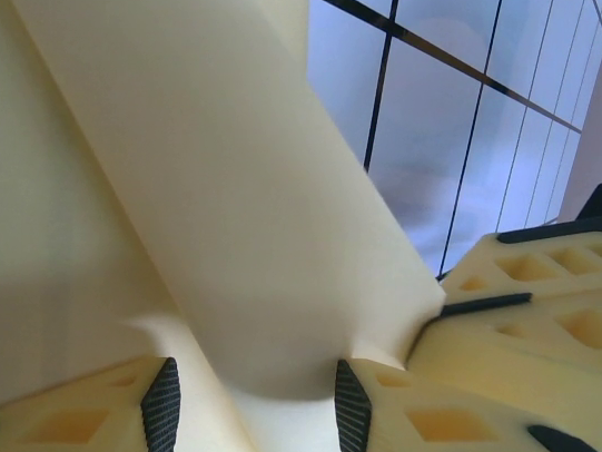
Question: How much should the hand move in the plane at right angles to the fingers to point right at the pale paper located at (176, 170) (cm)?
Answer: 1.4 cm to the left, then 4.5 cm up.

